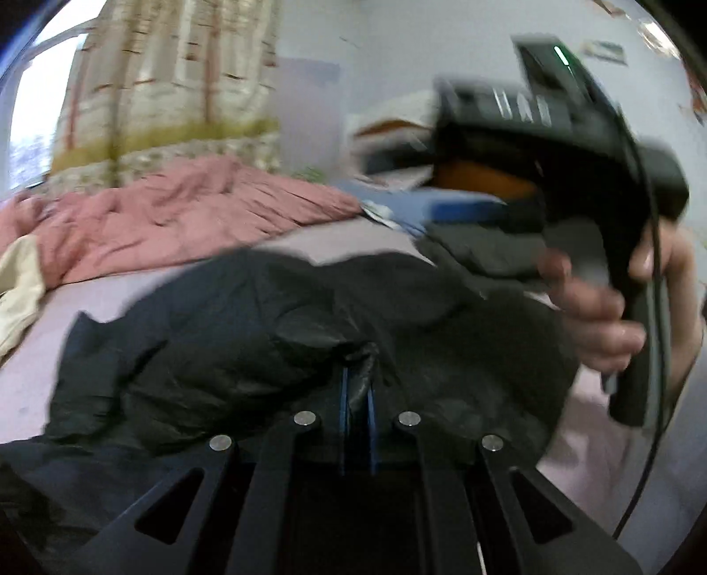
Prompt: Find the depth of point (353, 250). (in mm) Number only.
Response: 577

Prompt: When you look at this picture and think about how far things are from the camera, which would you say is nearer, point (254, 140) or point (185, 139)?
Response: point (185, 139)

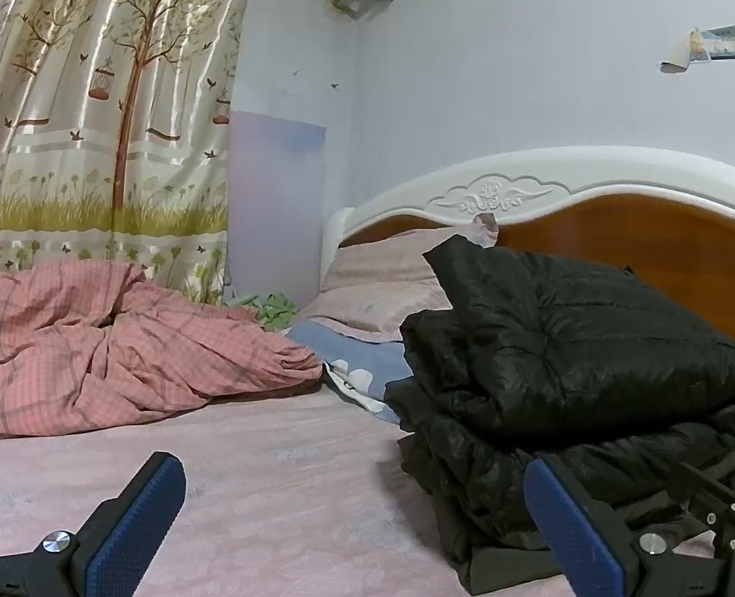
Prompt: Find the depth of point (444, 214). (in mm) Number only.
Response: 1134

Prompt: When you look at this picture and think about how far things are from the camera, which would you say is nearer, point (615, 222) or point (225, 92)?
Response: point (615, 222)

